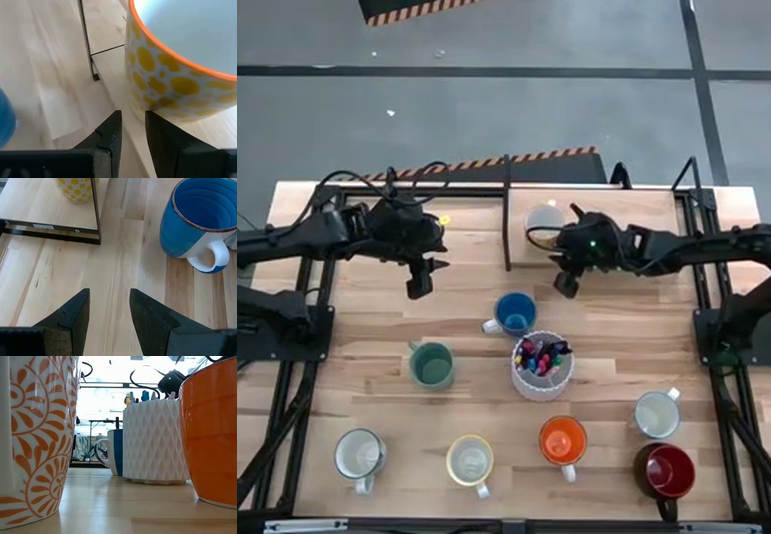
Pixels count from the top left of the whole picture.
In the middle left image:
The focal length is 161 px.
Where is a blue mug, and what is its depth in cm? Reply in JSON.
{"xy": [206, 222], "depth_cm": 24.0}
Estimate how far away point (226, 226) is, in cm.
20.7
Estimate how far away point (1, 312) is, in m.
0.261
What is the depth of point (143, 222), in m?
0.302
